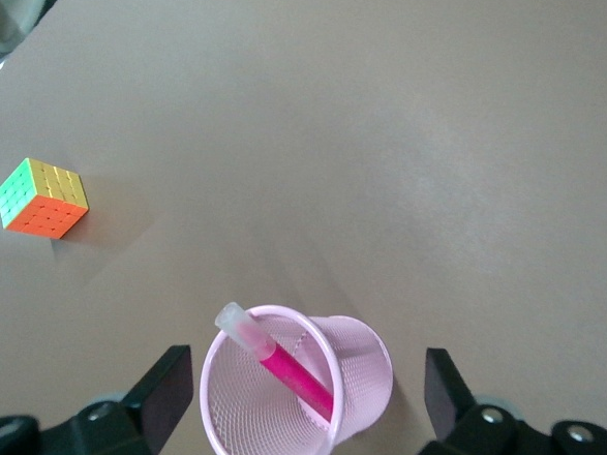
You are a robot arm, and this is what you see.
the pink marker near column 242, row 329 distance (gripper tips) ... 66 mm
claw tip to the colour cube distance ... 406 mm
